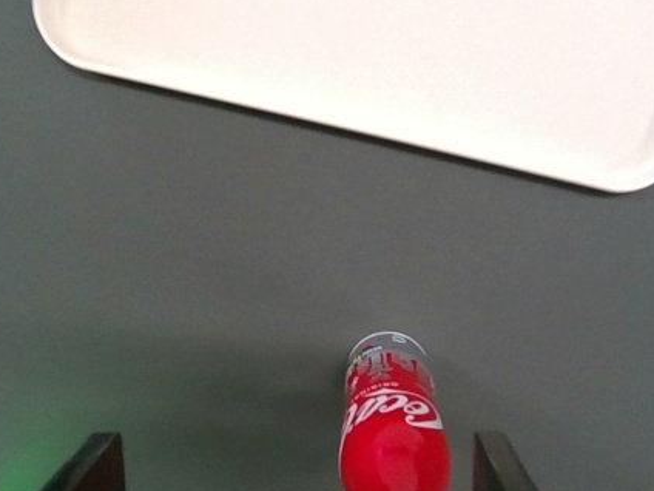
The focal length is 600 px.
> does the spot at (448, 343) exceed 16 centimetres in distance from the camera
yep
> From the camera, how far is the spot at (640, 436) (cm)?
37.1
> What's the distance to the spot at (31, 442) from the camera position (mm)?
393
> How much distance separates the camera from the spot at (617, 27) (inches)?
12.5
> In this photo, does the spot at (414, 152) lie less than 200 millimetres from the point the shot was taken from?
nope
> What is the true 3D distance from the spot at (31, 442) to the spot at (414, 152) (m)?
0.311
